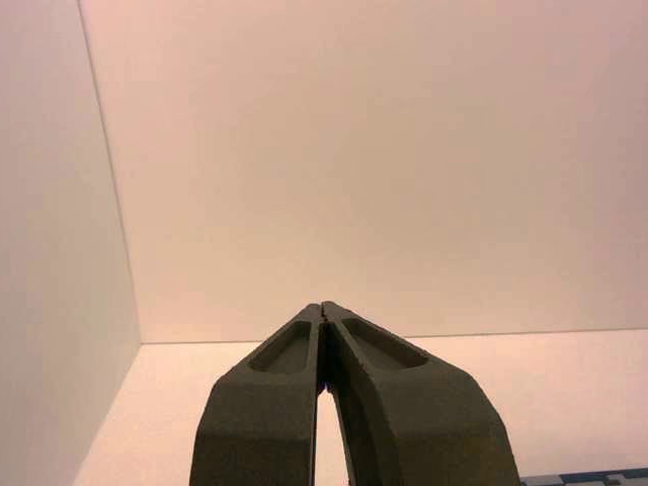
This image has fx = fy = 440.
> what depth is the spot at pixel (61, 154) at
Report lengths in mm. Number only.
484
> Looking at this photo, what's the depth of the spot at pixel (270, 294) in mm? Number only.
721
> Which has the larger depth value, the spot at pixel (401, 418) or the spot at pixel (375, 215)?
spot at pixel (375, 215)
